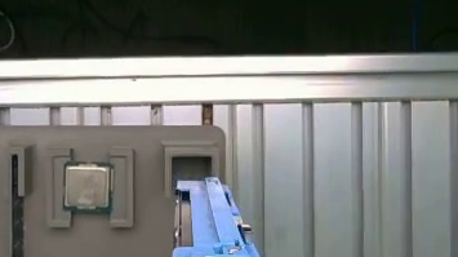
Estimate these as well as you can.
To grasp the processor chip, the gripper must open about 0.03 m.
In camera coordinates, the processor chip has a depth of 0.38 m.
